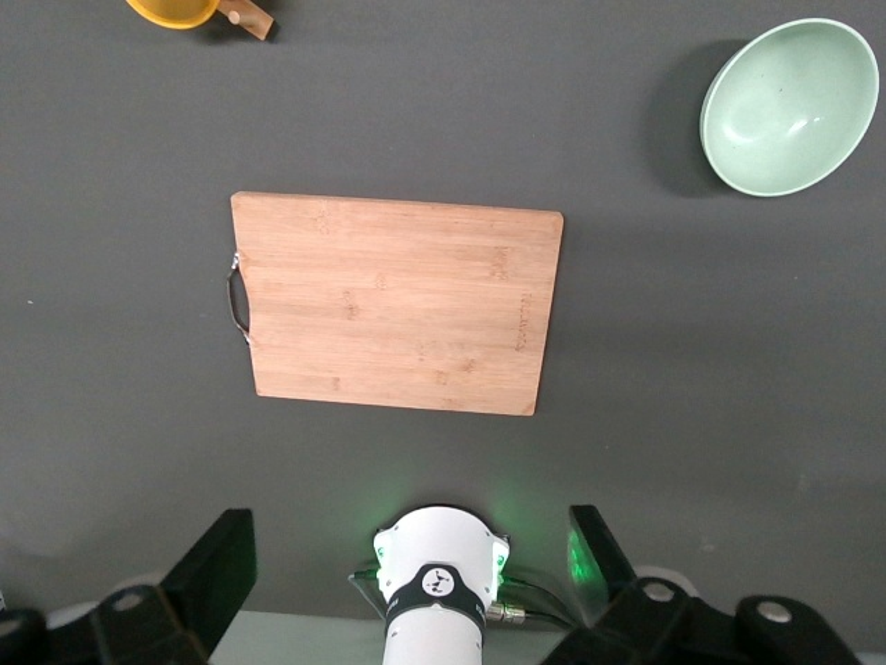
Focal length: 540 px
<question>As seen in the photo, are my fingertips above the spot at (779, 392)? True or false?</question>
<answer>False.</answer>
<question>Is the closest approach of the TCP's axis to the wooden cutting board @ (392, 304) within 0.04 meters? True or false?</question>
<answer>False</answer>
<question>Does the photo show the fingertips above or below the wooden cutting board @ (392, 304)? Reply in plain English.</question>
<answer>In the photo, the fingertips are below the wooden cutting board @ (392, 304).</answer>
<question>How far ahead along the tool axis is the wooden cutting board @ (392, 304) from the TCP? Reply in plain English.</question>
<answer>The axial distance from the jaws to the wooden cutting board @ (392, 304) is 41.7 centimeters.</answer>
